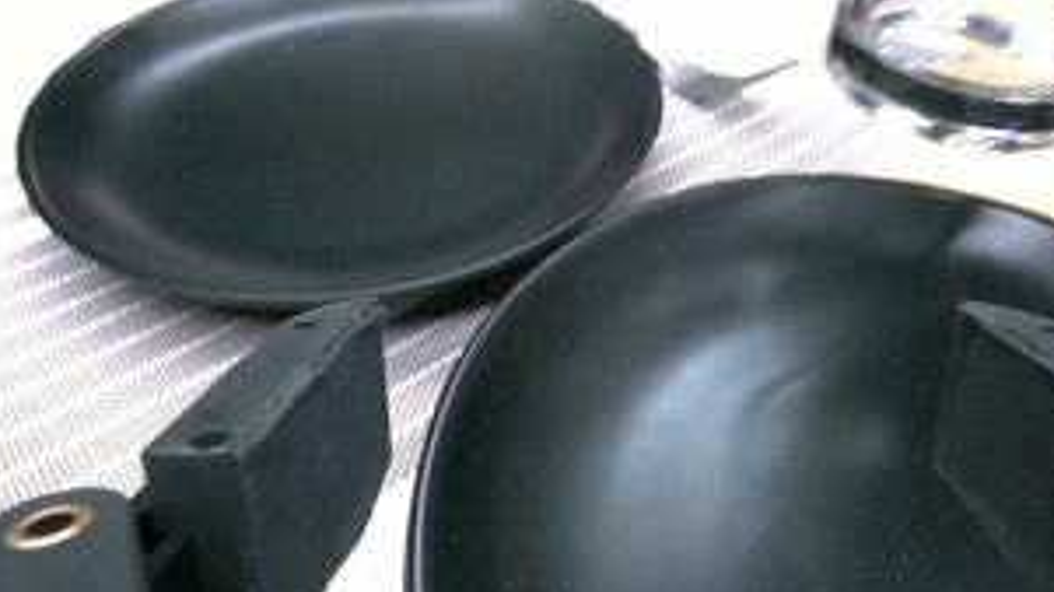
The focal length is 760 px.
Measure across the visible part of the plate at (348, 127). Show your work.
Physical size ≈ 20.2 cm
Edge pixels: (18, 161), (660, 105)
Apparent size = √((660 − 18)² + (161 − 105)²) = 644 px
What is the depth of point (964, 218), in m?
0.216
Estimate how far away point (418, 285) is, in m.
0.200
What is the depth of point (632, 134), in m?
0.258
